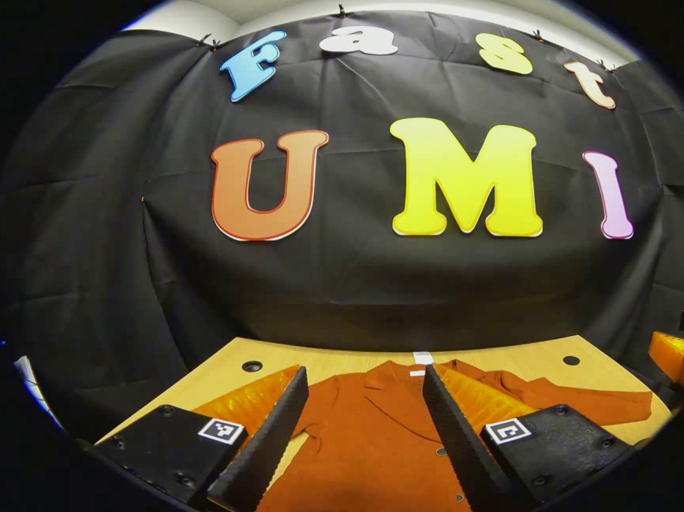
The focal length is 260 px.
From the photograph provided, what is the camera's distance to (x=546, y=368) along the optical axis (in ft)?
1.271

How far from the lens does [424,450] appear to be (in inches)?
10.19

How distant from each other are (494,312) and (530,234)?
220mm

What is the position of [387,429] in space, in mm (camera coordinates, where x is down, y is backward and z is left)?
(328, -321, -66)

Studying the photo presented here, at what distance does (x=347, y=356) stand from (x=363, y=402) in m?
0.183

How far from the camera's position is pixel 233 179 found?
1.807 feet

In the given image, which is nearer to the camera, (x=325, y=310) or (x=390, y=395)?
(x=390, y=395)

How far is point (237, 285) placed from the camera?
0.591 m

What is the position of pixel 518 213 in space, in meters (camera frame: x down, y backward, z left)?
(-0.109, -0.440, -0.376)

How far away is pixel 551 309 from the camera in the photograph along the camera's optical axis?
0.449 metres

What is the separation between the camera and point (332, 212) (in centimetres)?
51.8

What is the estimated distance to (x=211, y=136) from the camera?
1.838 ft

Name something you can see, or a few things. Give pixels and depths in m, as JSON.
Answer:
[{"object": "rust-orange buttoned garment", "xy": [373, 441], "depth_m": 0.295}, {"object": "wooden table", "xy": [342, 362], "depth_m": 0.555}]

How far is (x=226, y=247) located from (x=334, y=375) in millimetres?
419

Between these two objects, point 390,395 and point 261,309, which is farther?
point 261,309

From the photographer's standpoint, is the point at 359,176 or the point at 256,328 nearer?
the point at 359,176

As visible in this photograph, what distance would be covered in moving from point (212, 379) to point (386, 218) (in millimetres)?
574

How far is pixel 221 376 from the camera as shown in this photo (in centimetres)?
48.5
